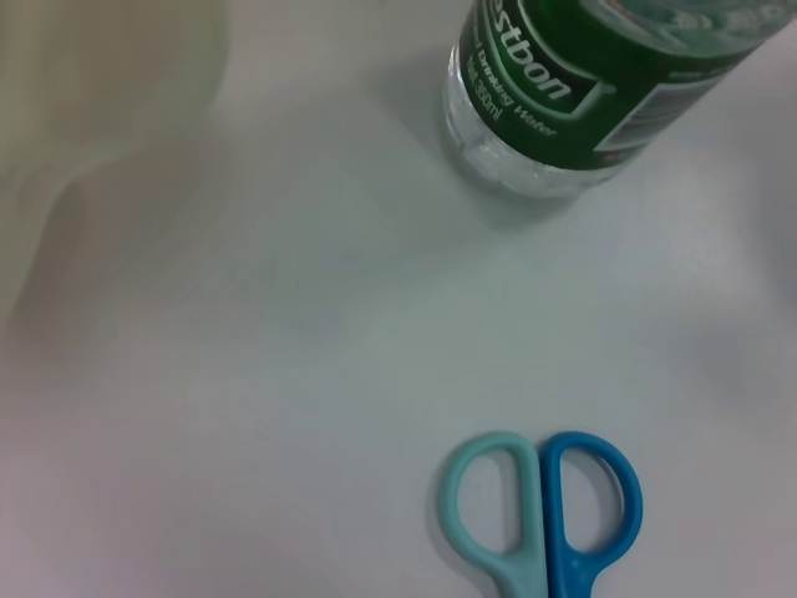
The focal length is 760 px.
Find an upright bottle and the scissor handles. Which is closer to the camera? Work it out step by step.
Upright bottle: at (585, 87), depth ≈ 17.1 cm
Scissor handles: at (536, 511), depth ≈ 20.1 cm
Depths: 17.1 < 20.1
Answer: upright bottle
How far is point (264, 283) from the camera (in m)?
0.208
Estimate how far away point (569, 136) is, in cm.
18.7
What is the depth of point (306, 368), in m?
0.204
